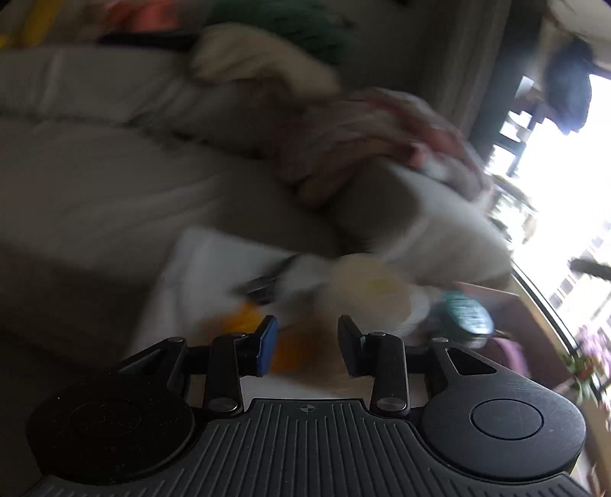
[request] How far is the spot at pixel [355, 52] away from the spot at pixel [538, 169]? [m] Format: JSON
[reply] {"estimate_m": 2.138}
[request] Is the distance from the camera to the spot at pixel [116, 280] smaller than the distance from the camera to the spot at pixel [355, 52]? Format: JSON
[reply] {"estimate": true}
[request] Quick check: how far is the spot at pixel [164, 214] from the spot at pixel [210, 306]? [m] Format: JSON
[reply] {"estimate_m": 0.276}
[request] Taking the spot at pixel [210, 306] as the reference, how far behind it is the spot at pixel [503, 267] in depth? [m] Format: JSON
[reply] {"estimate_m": 0.155}
